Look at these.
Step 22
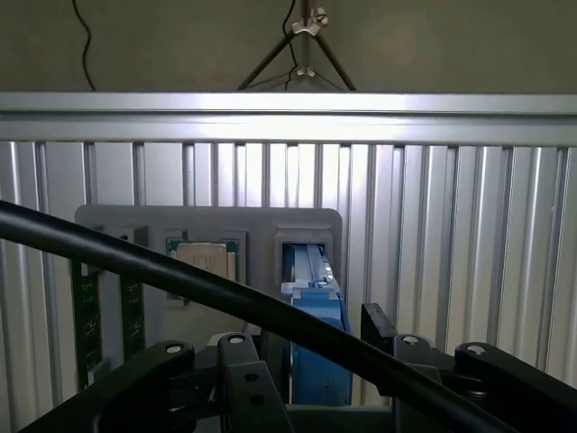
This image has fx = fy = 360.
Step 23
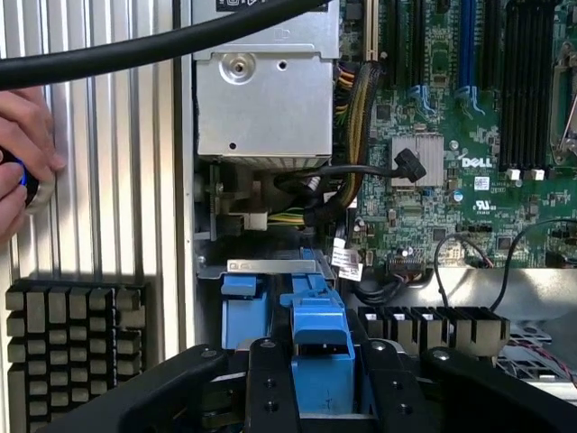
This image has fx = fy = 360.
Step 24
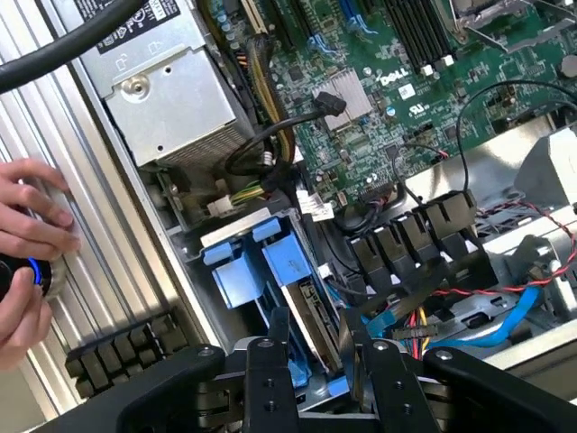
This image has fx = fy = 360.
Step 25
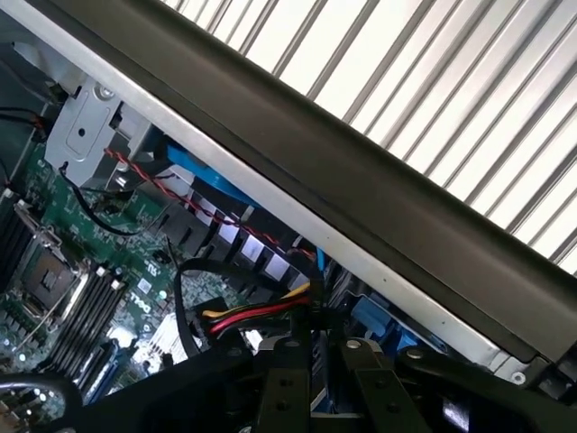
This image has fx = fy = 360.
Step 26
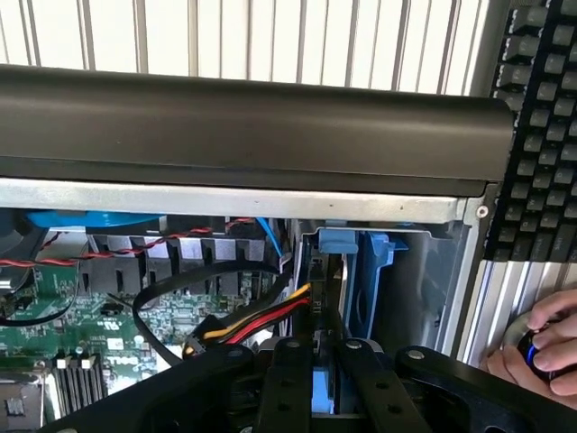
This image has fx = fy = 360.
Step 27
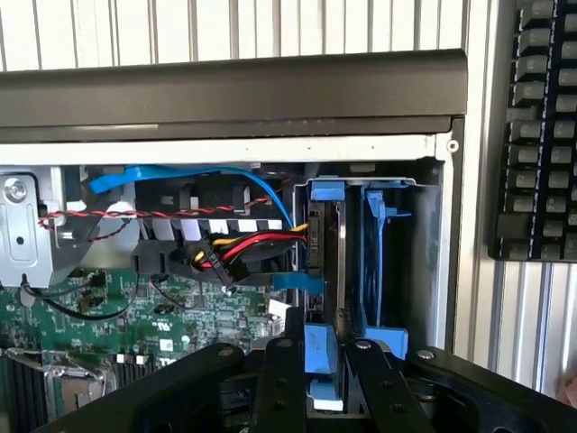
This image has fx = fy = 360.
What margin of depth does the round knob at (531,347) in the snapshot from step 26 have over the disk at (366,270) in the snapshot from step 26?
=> 14.6 centimetres
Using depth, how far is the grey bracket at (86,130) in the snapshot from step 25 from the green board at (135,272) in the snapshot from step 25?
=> 15.3 centimetres
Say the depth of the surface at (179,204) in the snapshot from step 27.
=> 23.3 centimetres
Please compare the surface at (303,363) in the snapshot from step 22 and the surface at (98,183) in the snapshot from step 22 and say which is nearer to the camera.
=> The surface at (303,363) in the snapshot from step 22
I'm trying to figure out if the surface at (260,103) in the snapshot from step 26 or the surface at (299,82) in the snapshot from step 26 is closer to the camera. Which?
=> The surface at (260,103) in the snapshot from step 26
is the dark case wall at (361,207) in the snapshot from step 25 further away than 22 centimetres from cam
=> Nope
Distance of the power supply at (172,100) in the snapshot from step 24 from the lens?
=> 19.6 centimetres
